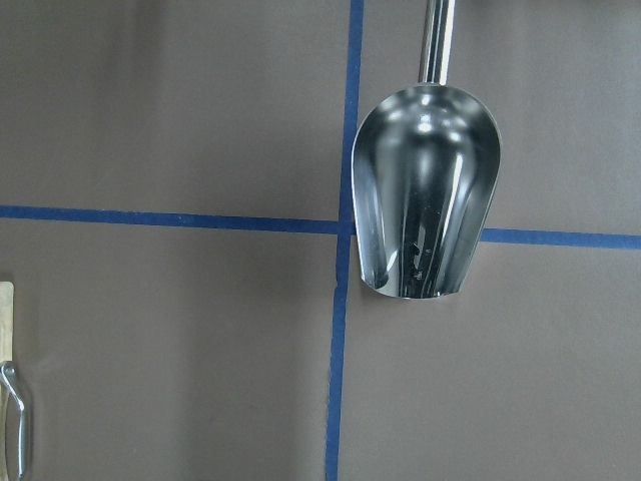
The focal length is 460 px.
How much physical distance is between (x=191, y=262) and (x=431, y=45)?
9.11 inches

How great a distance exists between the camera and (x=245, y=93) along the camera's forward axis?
0.356 m

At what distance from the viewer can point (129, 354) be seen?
36.0cm

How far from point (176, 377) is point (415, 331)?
0.186 metres

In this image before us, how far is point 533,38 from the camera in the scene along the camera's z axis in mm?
341

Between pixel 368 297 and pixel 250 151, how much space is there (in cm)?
14.2

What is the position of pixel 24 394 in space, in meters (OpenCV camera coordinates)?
(-0.235, 0.123, 0.364)

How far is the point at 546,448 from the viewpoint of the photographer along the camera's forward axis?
0.337 meters

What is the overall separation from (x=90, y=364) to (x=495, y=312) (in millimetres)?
312

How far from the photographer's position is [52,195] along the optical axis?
36.6 centimetres

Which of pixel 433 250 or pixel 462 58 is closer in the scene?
pixel 433 250

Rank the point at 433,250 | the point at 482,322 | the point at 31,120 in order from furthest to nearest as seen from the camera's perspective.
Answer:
the point at 31,120
the point at 482,322
the point at 433,250

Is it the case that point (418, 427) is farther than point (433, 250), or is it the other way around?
point (418, 427)

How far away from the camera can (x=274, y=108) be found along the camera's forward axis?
35.5 cm

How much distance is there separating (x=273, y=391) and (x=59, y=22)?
0.336m

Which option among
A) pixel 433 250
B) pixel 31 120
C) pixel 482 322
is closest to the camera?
pixel 433 250

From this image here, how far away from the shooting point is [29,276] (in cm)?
36.6

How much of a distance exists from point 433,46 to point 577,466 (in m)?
0.315

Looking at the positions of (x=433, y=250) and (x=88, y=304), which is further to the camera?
(x=88, y=304)

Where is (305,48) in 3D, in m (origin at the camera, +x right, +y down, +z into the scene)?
(-0.012, -0.145, 0.354)

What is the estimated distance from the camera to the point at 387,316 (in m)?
0.347

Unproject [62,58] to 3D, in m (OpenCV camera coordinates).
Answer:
(-0.206, -0.143, 0.367)

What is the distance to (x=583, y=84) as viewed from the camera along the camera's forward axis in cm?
33.8
